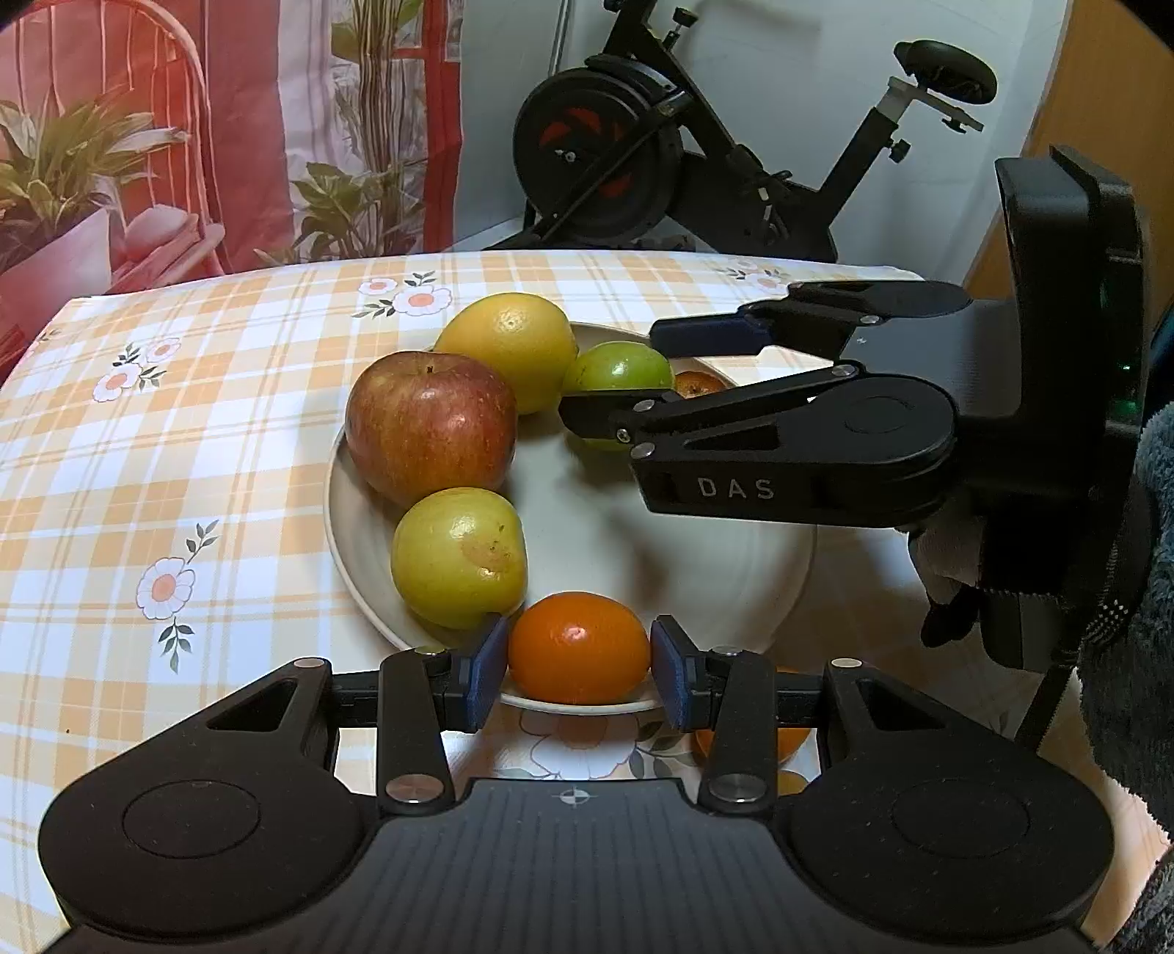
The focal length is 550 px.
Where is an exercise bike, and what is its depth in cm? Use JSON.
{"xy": [601, 160], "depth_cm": 112.2}
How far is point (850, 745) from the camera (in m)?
0.065
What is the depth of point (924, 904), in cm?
3.4
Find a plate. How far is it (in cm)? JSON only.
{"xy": [731, 581], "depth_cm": 21.1}
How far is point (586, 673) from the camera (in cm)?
14.0
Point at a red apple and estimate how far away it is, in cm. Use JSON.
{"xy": [430, 422], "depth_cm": 17.8}
